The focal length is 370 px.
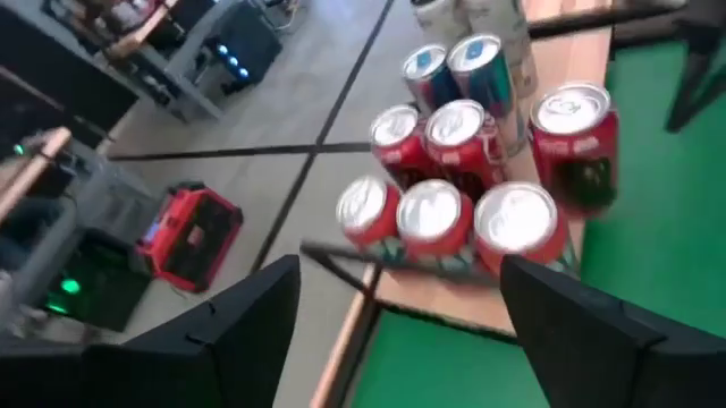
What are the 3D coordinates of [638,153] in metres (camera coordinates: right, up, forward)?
(0.298, 0.059, 0.399)

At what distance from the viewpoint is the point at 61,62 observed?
9.595ft

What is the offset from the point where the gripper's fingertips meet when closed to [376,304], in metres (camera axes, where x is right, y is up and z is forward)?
(0.002, -0.102, 0.347)

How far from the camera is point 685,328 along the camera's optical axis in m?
0.06

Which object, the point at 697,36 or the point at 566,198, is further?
the point at 566,198

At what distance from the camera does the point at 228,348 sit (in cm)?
6.3

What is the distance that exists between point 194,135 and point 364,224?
327.8 cm

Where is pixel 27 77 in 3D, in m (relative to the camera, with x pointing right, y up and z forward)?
(-2.586, 0.989, 2.773)

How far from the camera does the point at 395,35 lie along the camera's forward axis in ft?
7.56

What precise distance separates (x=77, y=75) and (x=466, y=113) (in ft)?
12.48

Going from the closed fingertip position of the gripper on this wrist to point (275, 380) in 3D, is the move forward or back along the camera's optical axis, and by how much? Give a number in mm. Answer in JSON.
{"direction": "back", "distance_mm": 22}

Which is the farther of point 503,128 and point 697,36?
point 503,128

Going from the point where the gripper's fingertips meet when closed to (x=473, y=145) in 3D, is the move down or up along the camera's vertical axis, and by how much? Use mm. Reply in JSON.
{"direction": "up", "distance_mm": 70}

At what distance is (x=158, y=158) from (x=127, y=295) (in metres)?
1.57

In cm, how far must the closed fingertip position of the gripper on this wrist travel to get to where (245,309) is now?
5.1

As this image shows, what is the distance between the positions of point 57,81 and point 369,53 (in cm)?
256.2

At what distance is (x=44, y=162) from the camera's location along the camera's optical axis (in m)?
1.69

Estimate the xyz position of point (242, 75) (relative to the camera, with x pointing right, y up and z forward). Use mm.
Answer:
(-990, 1049, 2907)

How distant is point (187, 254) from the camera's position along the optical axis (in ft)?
6.10

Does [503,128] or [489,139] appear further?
[503,128]

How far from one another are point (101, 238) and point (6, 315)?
505mm

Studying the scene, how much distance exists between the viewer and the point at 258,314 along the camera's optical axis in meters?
0.07

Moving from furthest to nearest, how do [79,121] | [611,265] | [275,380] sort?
[79,121]
[611,265]
[275,380]

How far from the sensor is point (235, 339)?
0.07m

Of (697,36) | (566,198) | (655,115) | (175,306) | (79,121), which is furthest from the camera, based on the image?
(79,121)

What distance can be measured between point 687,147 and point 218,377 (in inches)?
19.05

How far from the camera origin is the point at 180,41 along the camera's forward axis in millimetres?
2654
